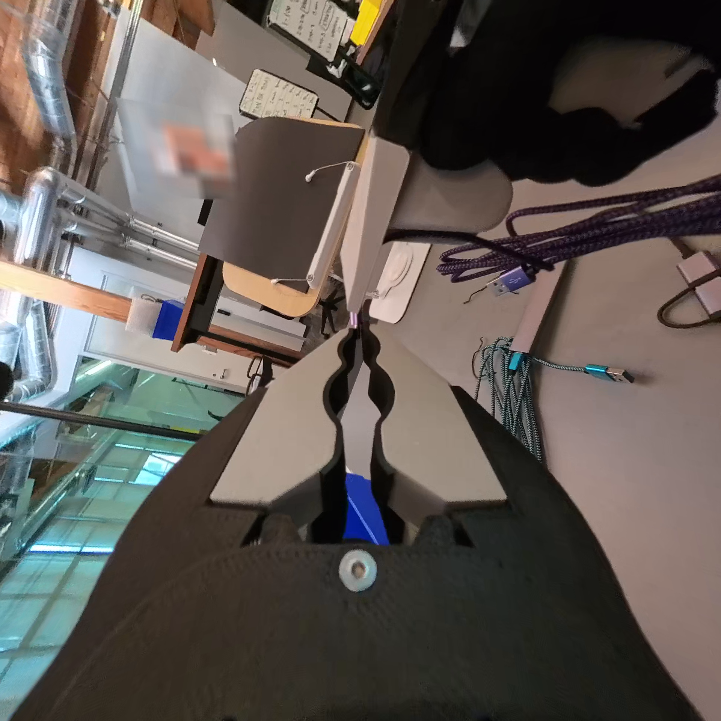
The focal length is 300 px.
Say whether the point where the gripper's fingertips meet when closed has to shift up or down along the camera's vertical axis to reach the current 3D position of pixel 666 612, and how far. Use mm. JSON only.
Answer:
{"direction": "down", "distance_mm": 163}

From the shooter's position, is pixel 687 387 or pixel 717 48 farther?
pixel 687 387

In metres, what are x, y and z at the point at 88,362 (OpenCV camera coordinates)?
(-3.473, 0.022, 3.867)

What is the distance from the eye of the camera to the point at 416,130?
10.0 centimetres

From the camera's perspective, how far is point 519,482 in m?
0.067

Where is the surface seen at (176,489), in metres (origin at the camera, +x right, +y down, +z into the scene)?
(-0.040, 0.028, 0.065)

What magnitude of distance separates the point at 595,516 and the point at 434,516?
0.238 meters

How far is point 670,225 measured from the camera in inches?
4.49

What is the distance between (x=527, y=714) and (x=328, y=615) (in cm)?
2.7

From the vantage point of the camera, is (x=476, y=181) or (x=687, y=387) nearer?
(x=476, y=181)

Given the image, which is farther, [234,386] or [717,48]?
[234,386]

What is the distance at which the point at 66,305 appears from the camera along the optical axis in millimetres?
2301

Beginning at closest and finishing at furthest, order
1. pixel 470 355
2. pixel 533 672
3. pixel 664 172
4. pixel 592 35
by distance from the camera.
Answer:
pixel 533 672 → pixel 592 35 → pixel 664 172 → pixel 470 355

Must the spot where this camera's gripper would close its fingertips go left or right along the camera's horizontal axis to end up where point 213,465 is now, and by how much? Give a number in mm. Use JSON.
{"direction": "left", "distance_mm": 35}

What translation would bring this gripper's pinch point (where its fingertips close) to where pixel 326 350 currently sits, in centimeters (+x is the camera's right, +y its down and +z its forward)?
(-1.3, 1.2, -3.9)

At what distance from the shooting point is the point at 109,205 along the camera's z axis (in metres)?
3.171

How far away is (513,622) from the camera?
0.143ft

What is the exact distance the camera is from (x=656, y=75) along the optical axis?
0.104 m

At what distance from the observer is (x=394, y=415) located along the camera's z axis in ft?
0.278

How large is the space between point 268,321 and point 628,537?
4.196 metres

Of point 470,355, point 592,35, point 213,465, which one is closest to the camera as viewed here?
point 213,465

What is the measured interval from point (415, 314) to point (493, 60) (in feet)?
1.434

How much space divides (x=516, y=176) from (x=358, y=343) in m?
0.450

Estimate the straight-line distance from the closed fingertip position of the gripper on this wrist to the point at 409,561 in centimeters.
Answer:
11.3

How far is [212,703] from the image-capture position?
0.037m

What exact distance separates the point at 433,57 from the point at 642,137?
0.093 meters

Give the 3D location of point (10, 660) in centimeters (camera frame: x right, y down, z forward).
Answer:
(-401.6, 343.9, 346.9)
